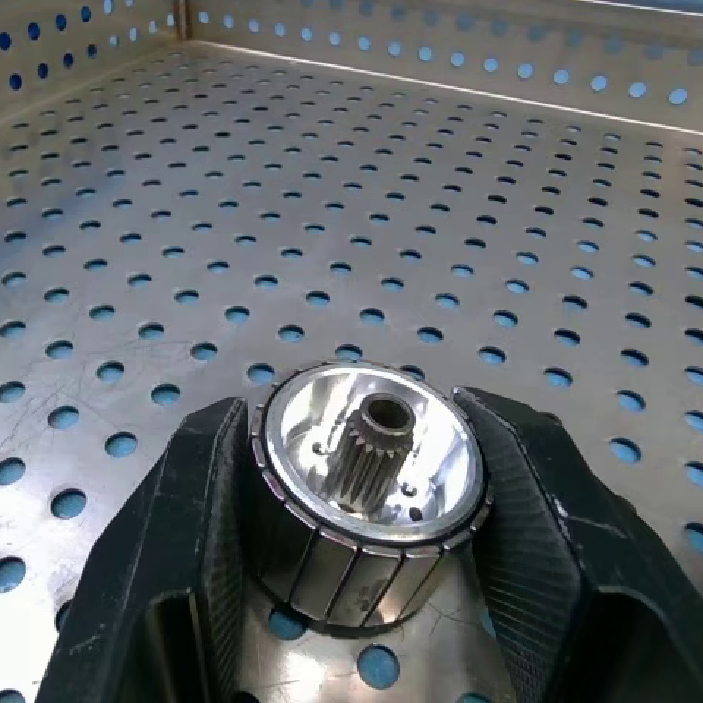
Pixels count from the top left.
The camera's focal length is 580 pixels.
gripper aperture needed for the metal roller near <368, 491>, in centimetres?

About 3.4cm, judging by the image.

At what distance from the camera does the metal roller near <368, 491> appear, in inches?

3.2in or so.

